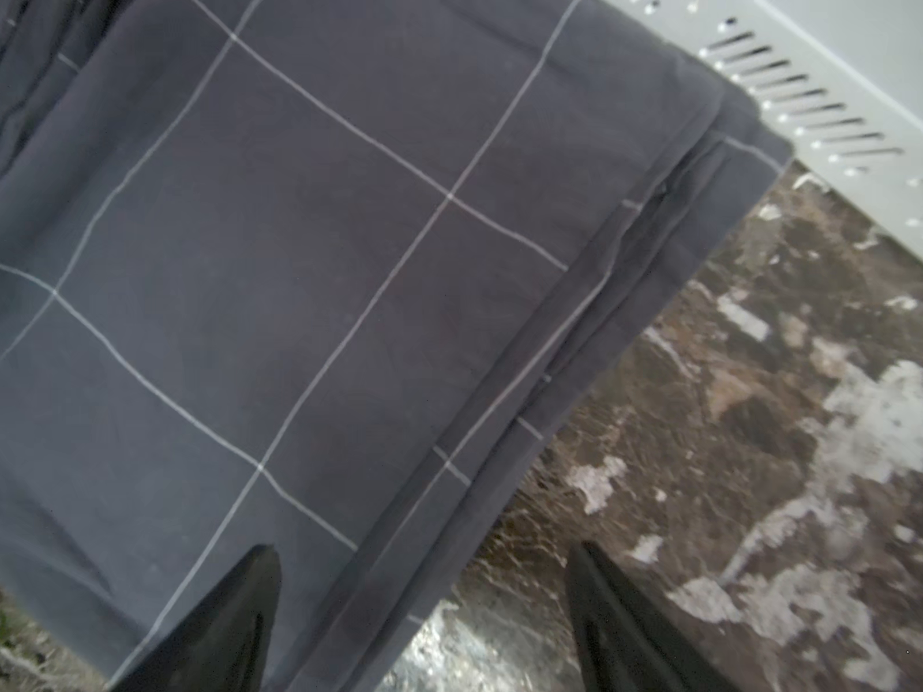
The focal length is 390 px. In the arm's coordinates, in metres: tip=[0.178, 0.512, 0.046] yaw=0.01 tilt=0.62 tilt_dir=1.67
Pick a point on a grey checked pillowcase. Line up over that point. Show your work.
Grey checked pillowcase: pixel (258, 269)
Going straight down, the gripper lands at: (424, 541)
Gap right in the picture ≈ -0.054 m
Gap up in the picture ≈ 0.078 m
Picture right, in the arm's axes = (cos(yaw), sin(yaw)) = (cos(0.01), sin(0.01)) = (1.000, 0.010)
Picture up, in the arm's axes = (-sin(yaw), cos(yaw)) = (-0.010, 1.000)
Move = gap right * picture right + gap up * picture up = -0.054 * (1.000, 0.010) + 0.078 * (-0.010, 1.000) = (-0.055, 0.077) m
Goal = tip + move = (0.178, 0.512) + (-0.055, 0.077) = (0.123, 0.589) m
Distance to move = sqrt((-0.055)^2 + 0.077^2) = 0.095 m
Lined up to begin with (within 0.02 m)? 0.095 >= 0.02, so no
